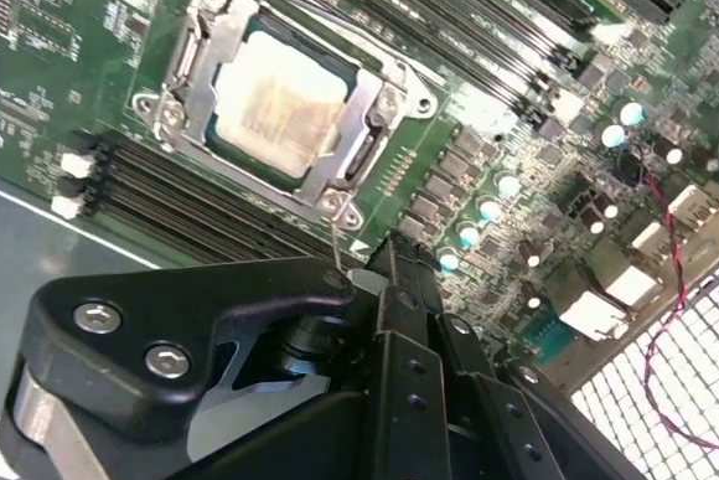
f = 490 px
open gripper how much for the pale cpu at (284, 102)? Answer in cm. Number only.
4.4
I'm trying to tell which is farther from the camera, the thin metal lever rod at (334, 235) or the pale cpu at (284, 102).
thin metal lever rod
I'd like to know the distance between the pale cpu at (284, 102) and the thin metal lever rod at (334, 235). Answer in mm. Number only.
60
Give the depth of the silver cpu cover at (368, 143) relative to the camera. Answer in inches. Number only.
7.5
